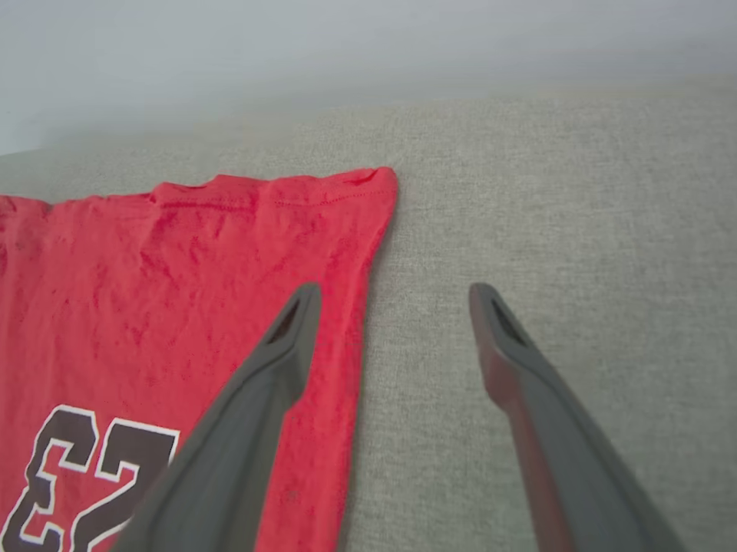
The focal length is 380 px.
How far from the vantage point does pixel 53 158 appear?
1.159 feet

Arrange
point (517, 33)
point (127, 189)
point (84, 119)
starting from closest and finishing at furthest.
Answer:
1. point (127, 189)
2. point (517, 33)
3. point (84, 119)

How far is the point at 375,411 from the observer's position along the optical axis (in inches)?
6.62

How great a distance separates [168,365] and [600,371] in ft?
0.697

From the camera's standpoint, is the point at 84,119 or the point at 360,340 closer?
the point at 360,340

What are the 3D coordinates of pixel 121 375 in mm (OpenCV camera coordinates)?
(-137, 55, 212)

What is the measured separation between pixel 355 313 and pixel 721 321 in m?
0.161

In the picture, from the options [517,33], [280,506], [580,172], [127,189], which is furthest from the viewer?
[517,33]

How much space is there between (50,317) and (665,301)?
1.147 feet

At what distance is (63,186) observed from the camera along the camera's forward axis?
319mm

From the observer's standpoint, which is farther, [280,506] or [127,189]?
[127,189]

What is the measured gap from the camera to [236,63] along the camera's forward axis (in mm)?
445

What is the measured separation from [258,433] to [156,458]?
15.7cm

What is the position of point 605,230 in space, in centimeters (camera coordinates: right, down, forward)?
(11.6, -2.3, 17.6)

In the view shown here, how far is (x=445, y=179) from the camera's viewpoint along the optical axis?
21.4 cm

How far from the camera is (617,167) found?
7.50 inches

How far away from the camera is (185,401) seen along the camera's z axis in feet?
0.638

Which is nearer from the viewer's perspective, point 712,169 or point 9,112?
point 712,169

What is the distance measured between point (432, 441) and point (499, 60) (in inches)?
15.63

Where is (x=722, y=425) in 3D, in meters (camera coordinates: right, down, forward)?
(0.137, 0.058, 0.133)

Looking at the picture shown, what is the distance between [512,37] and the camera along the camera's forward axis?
364 mm

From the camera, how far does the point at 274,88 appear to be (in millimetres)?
473

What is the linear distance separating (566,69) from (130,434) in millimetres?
490
